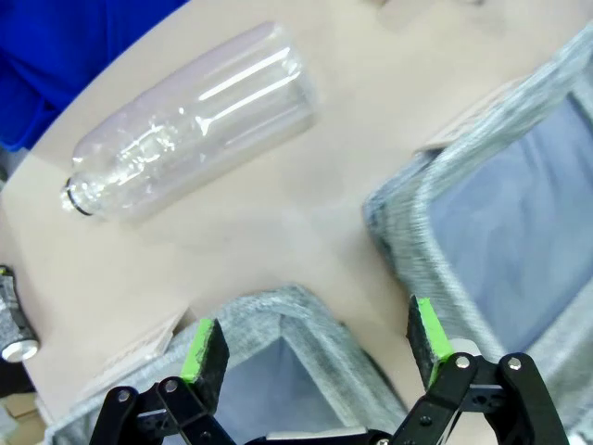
Is the distance from the camera to pixel <207, 209> greater than the distance to pixel <426, 429>? Yes or no? yes
What's the camera depth reading for pixel <521, 141>? around 24.6 centimetres
Depth of pixel <499, 57> from the viewer? around 25.9 centimetres
How far does pixel <134, 326> lie from the point of view of this shot? around 28.1 centimetres
Find the depth of pixel <222, 259>. around 27.5 centimetres
What depth would a depth sensor at the camera report for pixel <501, 187>? around 24.6 centimetres
Estimate the distance that separates pixel <426, 429> and pixel <207, 209>. around 25.0 centimetres
